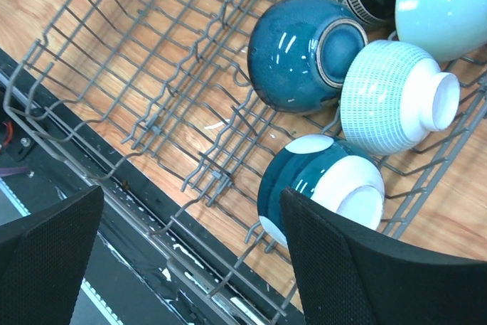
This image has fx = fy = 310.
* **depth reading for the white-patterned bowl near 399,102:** 0.248 meters
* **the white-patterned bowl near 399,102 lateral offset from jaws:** Right 0.167 meters
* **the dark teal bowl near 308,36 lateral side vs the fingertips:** Right
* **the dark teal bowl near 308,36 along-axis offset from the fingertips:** 0.167 meters
